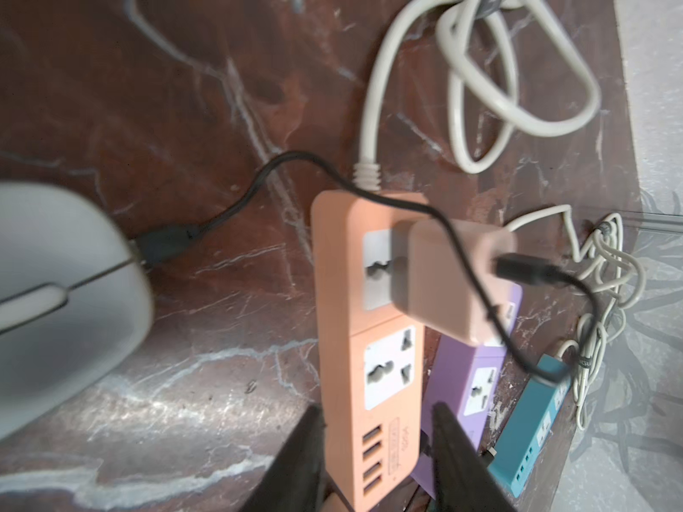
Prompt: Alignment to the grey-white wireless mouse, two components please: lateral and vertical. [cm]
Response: 8.0 left, then 4.7 up

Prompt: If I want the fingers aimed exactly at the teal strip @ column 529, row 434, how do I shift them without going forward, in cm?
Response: 17.6 right, then 23.7 down

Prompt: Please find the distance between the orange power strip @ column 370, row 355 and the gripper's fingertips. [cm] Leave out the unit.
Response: 4.1

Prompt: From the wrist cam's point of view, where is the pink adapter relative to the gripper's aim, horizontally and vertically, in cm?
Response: 2.8 right, then 3.2 up

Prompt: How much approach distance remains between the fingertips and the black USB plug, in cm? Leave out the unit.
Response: 1.9

